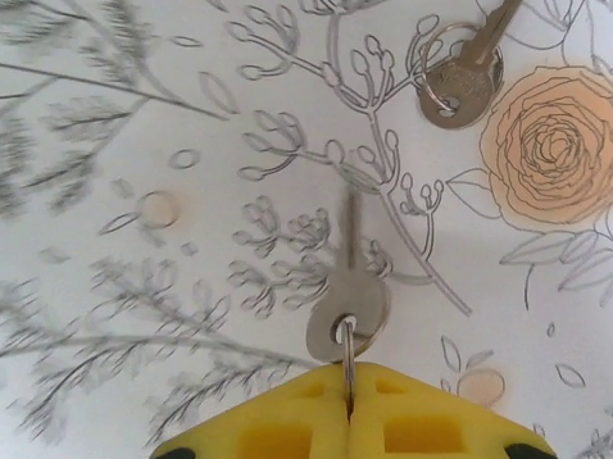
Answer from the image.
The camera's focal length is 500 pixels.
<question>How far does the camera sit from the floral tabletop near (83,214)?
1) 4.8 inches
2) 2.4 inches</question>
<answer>1</answer>
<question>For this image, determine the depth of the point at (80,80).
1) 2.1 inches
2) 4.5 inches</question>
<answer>2</answer>
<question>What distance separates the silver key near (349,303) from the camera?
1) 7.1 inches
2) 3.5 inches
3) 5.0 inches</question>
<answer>3</answer>
